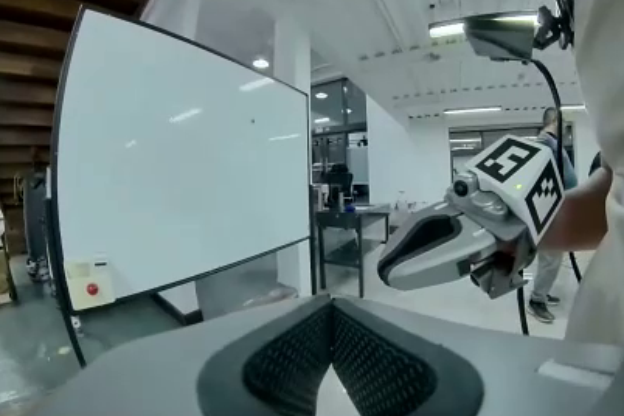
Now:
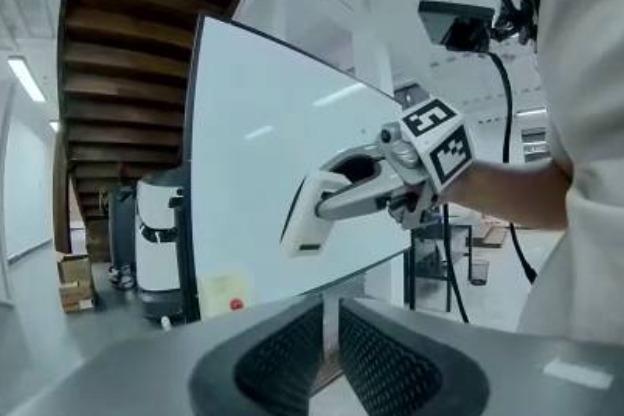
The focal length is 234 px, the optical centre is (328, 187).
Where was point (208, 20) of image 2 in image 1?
[89, 14]
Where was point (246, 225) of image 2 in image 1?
[111, 214]
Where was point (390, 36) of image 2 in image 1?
[316, 26]
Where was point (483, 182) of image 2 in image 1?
moved
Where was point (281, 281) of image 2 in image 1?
[151, 269]
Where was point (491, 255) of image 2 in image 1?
hidden
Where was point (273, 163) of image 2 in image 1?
[141, 153]
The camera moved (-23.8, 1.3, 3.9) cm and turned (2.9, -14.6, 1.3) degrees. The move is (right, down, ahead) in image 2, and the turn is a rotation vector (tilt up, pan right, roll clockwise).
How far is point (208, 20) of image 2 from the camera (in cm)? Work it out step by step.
In image 1: (89, 14)
Lens distortion: too large to triangulate
Depth by eye ≈ 55.1 cm
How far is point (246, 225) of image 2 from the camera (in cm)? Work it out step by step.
In image 1: (111, 214)
Lens distortion: too large to triangulate
Depth by eye ≈ 62.4 cm
